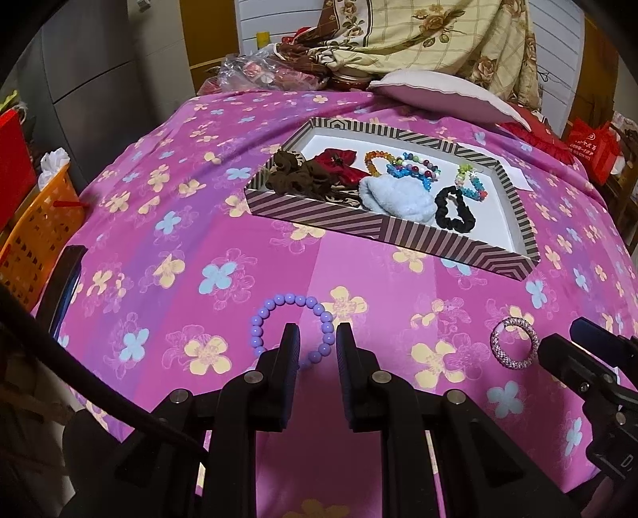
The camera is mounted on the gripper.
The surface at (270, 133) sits 0.378 metres from the camera.
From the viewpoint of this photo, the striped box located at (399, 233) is 0.224 metres away.
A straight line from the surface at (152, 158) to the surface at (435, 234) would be 0.552 metres long.
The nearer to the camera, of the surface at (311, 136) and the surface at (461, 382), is the surface at (461, 382).
